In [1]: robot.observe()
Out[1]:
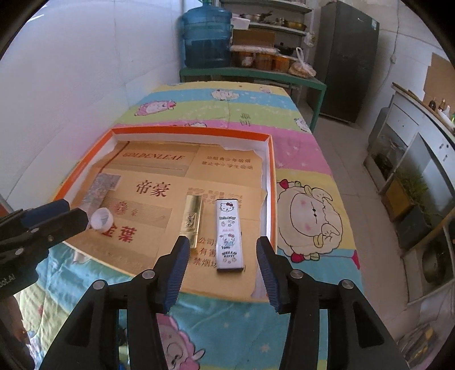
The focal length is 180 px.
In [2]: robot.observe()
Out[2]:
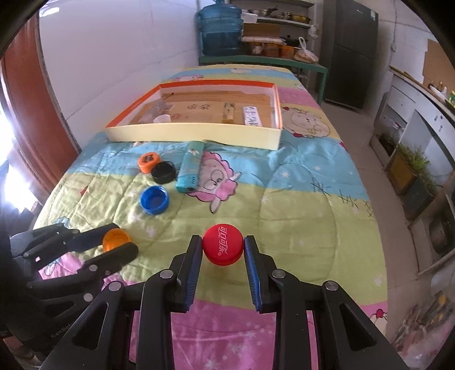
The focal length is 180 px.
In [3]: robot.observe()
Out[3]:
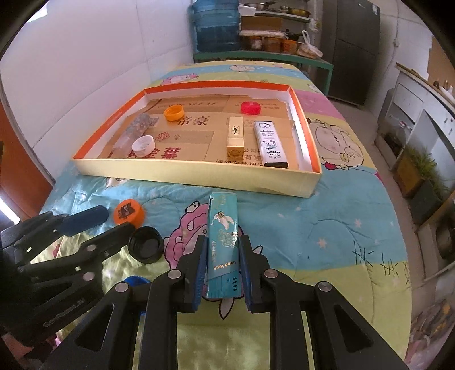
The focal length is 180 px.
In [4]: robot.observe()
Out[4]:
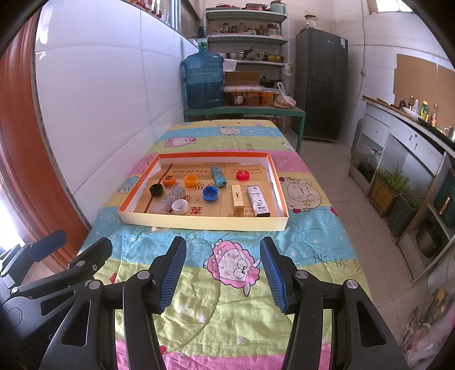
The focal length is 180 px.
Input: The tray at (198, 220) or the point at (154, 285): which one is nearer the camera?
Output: The point at (154, 285).
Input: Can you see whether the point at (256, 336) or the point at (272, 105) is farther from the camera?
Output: The point at (272, 105).
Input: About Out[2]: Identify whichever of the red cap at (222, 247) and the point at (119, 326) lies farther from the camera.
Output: The red cap at (222, 247).
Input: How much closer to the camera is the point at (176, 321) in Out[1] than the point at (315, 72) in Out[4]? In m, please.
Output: 1.305 m.
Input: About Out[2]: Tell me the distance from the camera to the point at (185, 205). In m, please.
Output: Roughly 0.178 m.
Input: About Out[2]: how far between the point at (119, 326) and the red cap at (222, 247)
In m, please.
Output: Roughly 0.081 m.
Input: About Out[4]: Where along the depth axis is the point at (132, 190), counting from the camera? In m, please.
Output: Roughly 0.330 m.
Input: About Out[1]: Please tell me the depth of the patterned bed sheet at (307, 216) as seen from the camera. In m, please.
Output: Roughly 0.200 m.
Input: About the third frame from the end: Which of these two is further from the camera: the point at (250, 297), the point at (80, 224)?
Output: The point at (80, 224).
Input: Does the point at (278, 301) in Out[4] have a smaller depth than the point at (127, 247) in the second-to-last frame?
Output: Yes.
